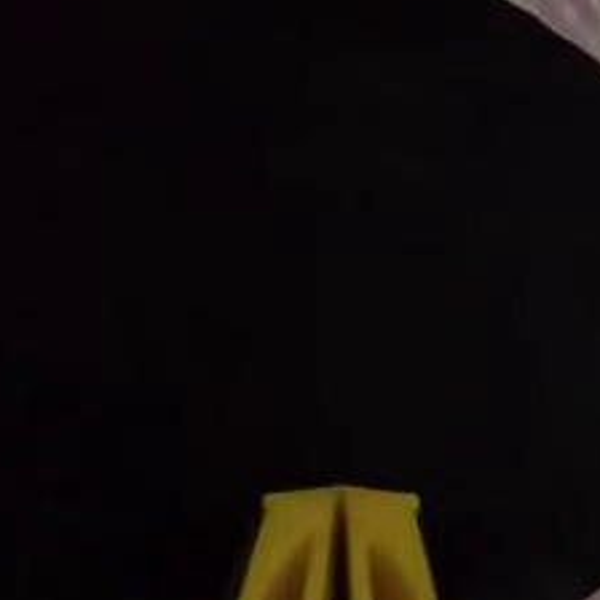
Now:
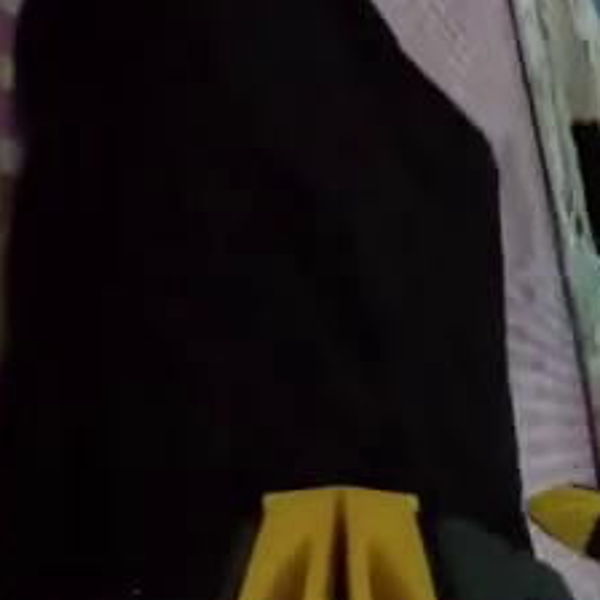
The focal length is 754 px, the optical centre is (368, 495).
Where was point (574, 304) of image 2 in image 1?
out of view
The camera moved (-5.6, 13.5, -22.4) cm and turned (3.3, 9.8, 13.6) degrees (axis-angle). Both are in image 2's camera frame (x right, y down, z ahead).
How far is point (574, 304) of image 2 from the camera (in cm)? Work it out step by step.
Same point in image 1: out of view, so can't triangulate
Depth ≈ 88.0 cm
